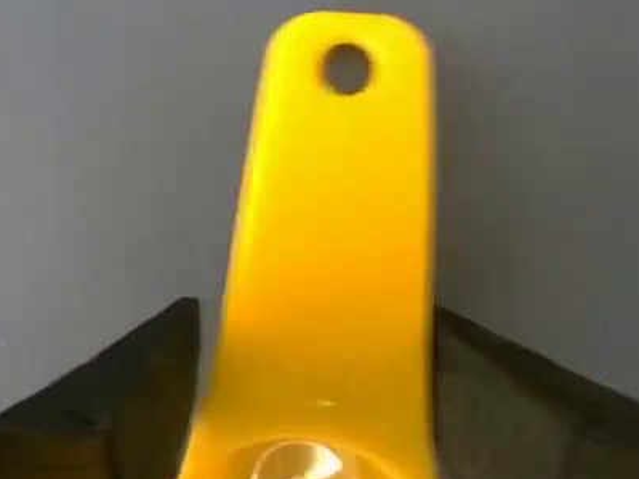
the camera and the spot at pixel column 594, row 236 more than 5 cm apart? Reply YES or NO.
YES
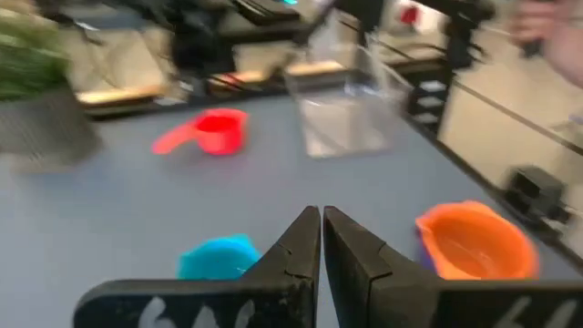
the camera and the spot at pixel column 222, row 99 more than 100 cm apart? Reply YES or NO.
NO
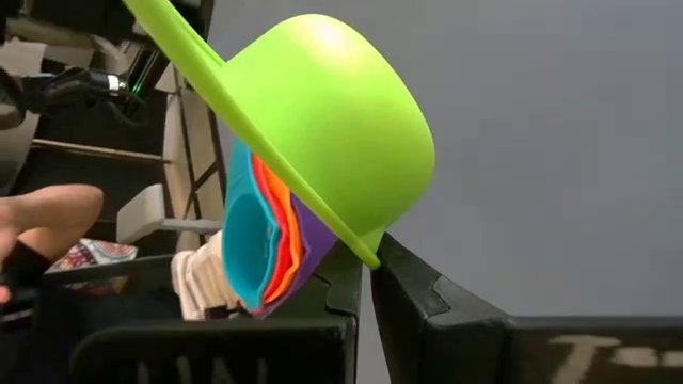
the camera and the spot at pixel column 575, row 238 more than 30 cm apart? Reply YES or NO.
NO
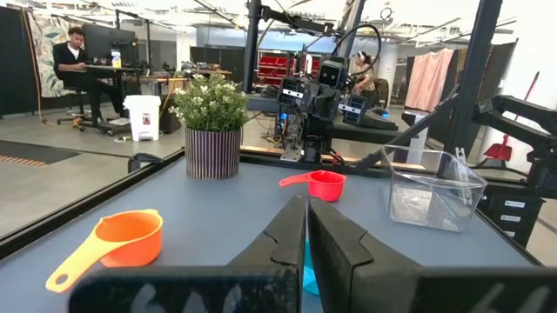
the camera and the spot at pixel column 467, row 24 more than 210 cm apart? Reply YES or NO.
YES
